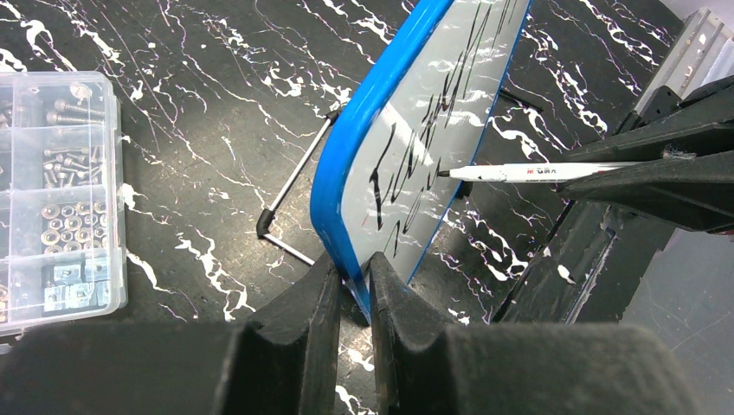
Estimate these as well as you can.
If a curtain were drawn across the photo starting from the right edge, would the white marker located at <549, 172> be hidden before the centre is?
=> yes
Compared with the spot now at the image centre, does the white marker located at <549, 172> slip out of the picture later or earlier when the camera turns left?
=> earlier
